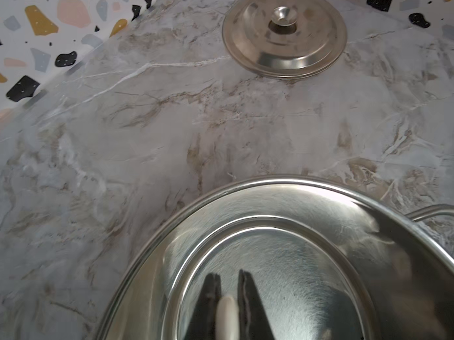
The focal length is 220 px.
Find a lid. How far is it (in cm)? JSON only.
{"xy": [283, 26], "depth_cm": 44.8}
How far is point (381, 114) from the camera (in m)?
0.389
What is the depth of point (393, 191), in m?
0.337
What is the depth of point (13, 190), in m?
0.354
